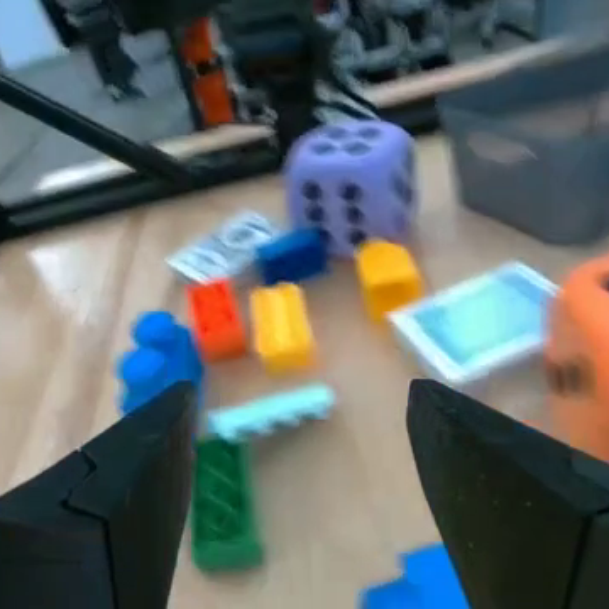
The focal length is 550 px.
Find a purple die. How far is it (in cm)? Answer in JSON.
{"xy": [352, 185], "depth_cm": 37.7}
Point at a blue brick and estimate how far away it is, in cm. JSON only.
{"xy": [291, 256], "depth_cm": 40.3}
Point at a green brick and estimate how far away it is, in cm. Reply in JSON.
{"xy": [229, 548], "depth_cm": 23.8}
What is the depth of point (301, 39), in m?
0.494
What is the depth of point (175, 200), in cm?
59.2
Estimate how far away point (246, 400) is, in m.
0.334
